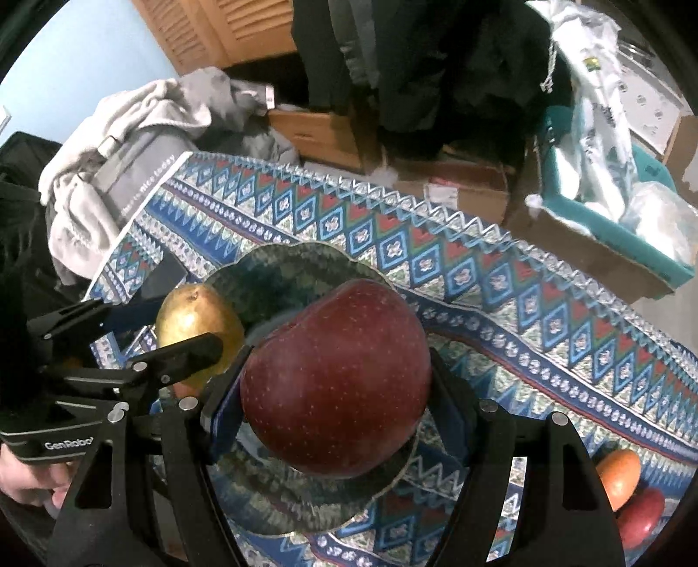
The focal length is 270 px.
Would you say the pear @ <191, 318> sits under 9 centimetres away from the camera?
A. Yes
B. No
B

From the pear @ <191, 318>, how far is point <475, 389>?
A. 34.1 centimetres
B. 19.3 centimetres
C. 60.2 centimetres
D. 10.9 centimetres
B

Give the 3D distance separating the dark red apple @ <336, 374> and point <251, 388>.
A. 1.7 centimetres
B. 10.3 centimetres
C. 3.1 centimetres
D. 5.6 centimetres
C

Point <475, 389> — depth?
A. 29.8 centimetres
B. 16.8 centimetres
B

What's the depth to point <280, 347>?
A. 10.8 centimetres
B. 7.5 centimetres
B

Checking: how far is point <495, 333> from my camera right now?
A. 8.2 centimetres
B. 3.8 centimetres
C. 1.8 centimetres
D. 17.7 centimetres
D

